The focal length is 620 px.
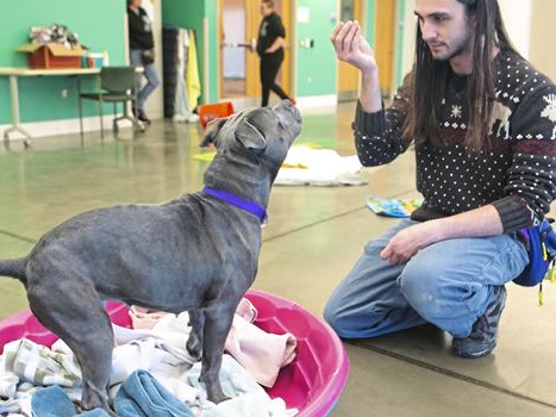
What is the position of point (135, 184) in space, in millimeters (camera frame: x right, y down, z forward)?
(-1060, -181, 4589)

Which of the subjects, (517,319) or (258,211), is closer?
(258,211)

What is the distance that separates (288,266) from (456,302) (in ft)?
3.69

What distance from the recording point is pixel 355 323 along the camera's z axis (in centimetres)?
214

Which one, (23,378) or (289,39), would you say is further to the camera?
(289,39)

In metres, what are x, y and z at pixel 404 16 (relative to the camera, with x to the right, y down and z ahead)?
(2.91, -4.43, 14.37)

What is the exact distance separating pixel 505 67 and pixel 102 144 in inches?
215

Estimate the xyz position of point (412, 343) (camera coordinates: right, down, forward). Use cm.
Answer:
(46, 46, 214)

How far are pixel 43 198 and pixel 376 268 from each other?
2772mm

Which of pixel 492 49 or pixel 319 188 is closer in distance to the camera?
pixel 492 49

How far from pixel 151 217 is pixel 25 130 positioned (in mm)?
6404

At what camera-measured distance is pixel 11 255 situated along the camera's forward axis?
2.96m

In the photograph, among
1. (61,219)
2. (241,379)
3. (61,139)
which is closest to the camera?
(241,379)

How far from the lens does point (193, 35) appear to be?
9.33 metres

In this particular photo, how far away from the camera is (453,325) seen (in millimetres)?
1937

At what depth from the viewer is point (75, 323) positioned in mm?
1314

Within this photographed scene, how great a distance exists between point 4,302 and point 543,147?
2022 mm

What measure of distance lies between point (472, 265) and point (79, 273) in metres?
1.14

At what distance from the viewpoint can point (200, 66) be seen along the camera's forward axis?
950 centimetres

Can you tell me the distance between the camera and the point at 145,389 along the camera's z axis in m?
1.59

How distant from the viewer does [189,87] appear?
30.3 feet

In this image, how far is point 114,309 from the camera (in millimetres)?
2092

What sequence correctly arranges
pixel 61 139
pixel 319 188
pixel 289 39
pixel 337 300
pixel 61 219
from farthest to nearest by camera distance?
pixel 289 39
pixel 61 139
pixel 319 188
pixel 61 219
pixel 337 300
